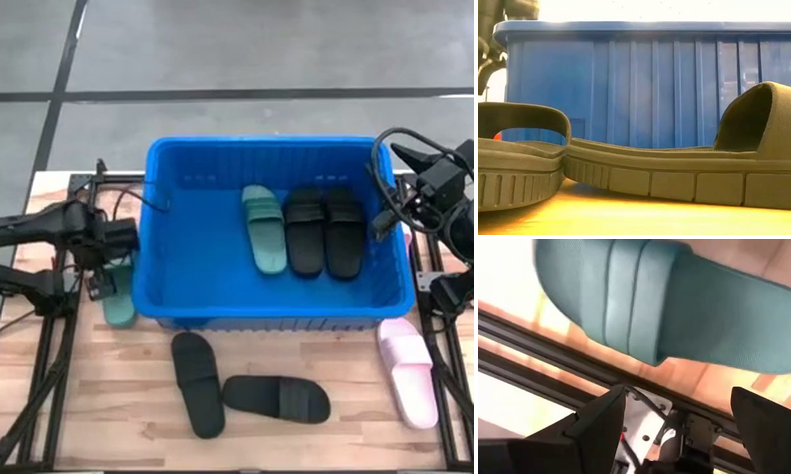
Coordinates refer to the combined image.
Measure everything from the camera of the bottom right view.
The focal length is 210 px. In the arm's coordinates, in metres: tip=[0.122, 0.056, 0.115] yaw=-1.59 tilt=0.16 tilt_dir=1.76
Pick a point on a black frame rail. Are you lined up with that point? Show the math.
Black frame rail: pixel (527, 337)
Spot straight below the gripper: (687, 338)
Gap right in the picture ≈ -0.187 m
Gap up in the picture ≈ -0.010 m
Picture right, in the arm's axes = (cos(yaw), sin(yaw)) = (cos(-1.59), sin(-1.59)) = (-0.019, -1.000)
Picture up, in the arm's axes = (-sin(yaw), cos(yaw)) = (1.000, -0.019)
Move = gap right * picture right + gap up * picture up = -0.187 * (-0.019, -1.000) + (-0.010) * (1.000, -0.019) = (-0.006, 0.187) m
Goal = tip + move = (0.122, 0.056) + (-0.006, 0.187) = (0.116, 0.243) m
Length of the move = sqrt((-0.006)^2 + 0.187^2) = 0.187 m
Lined up (within 0.02 m)? 0.187 >= 0.02, so no
